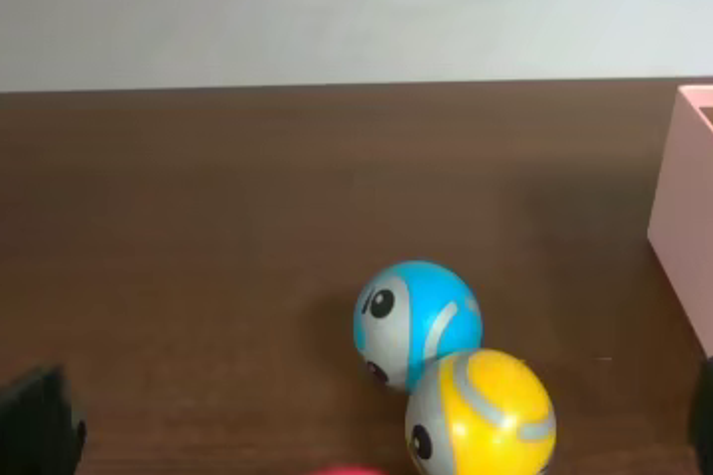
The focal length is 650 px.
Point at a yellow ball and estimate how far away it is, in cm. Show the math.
Pixel: (479, 410)
Edge pixels: (406, 429), (555, 429)
Span in pixels = 555 − 406 = 149 px
Real span ≈ 5.5 cm
Distance from the camera = focal length × real span ÷ span in pixels = 650 × 5.5 ÷ 149 = 24.0 cm
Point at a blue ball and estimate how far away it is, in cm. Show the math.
Pixel: (418, 316)
Edge pixels: (361, 353), (467, 286)
Span in pixels = √((467 − 361)² + (353 − 286)²) = 125 px
Real span ≈ 5.6 cm
Distance from the camera = focal length × real span ÷ span in pixels = 650 × 5.6 ÷ 125 = 29.1 cm
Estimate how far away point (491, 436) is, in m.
0.227
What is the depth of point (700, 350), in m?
0.323
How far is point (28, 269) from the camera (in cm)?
39.7
